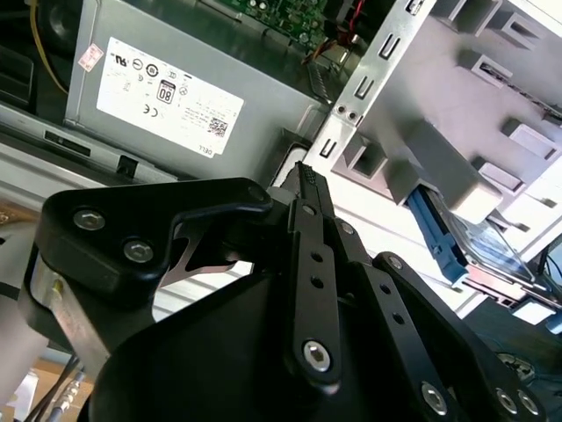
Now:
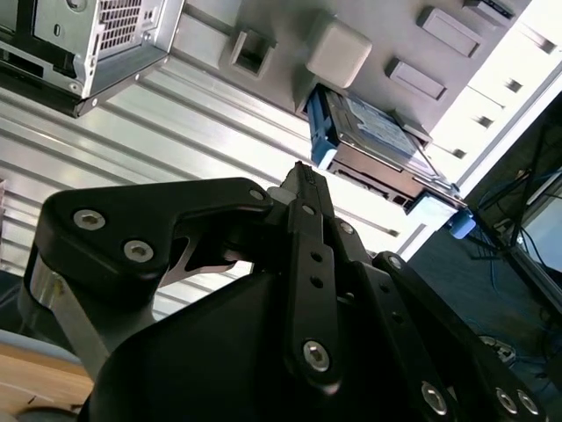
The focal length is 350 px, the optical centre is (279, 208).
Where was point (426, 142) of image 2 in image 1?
[505, 228]
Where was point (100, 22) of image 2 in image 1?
hidden
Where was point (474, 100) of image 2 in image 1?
[543, 188]
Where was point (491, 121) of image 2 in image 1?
[554, 203]
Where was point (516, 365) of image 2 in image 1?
[535, 382]
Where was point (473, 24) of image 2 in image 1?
[551, 134]
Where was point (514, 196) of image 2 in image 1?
hidden
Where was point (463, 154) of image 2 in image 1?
[527, 228]
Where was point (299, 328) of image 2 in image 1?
on the gripper
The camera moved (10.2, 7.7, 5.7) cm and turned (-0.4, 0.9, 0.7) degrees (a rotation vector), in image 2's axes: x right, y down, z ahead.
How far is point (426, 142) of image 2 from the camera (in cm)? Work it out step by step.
Match in image 1: (505, 228)
Lens distortion: small
Corrected for the turn = (505, 228) rotated by (0.4, -0.9, -0.7) degrees = (497, 223)
Shift in y = 223 - 142 = 81 px
Pixels from centre = 223 - 208 = 15 px
Depth = (focal length * move down - pixels from centre * move ahead) / shift = (350 * 7.7 - 15 * 5.7) / 81 = (2695 - 85.5) / 81 = 2609.5 / 81 = 32.2 cm
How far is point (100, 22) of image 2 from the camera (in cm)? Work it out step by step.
Match in image 1: hidden, so can't triangulate
Depth: about 16.3 cm
